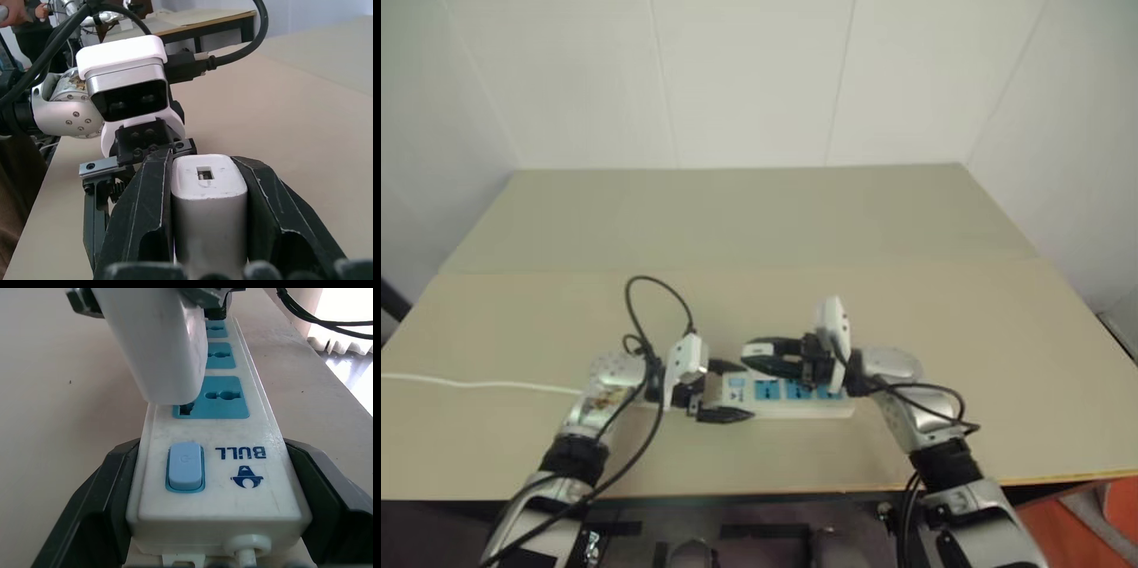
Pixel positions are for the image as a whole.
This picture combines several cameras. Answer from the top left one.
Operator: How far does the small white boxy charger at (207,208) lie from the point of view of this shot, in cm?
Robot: About 7.1 cm from the camera.
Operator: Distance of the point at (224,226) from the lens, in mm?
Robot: Estimated at 73 mm.
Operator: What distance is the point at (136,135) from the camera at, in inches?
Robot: Close to 7.1 in.
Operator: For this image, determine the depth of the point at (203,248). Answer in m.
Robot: 0.076 m, roughly.
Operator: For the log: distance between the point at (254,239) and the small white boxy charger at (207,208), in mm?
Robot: About 15 mm apart.
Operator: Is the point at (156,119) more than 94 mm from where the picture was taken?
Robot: Yep.
